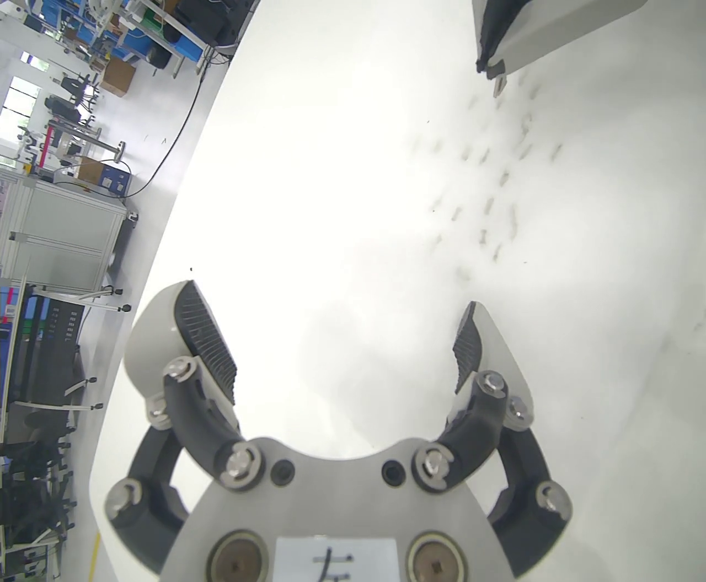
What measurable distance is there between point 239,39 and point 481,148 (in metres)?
2.530

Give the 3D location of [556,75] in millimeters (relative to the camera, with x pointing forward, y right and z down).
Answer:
(116, 103, -105)

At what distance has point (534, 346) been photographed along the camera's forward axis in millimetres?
112

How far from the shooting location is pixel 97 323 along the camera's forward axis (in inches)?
109.56

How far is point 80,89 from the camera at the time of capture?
4301 mm

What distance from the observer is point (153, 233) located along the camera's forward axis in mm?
2224

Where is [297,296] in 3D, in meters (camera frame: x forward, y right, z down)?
(0.189, -0.033, 0.004)

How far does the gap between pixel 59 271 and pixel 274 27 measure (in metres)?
3.177

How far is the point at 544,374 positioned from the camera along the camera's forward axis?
109 mm

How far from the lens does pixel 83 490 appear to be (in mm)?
2537

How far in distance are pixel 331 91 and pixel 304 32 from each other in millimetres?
95

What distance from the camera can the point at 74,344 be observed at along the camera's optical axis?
218.8 centimetres

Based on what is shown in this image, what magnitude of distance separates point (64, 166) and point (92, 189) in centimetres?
86.5

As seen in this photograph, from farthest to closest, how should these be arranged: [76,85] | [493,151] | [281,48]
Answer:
[76,85] > [281,48] > [493,151]

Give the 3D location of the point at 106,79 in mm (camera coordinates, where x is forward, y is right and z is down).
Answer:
(4026, -4030, -3590)

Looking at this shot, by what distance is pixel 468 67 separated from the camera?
14.1 cm

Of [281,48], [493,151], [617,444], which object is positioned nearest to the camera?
[617,444]

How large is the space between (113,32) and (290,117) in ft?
18.075

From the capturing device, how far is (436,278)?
138 mm

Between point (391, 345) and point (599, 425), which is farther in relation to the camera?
point (391, 345)

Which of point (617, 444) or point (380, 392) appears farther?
point (380, 392)

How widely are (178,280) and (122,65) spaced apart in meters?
6.559

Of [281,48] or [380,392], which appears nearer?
[380,392]
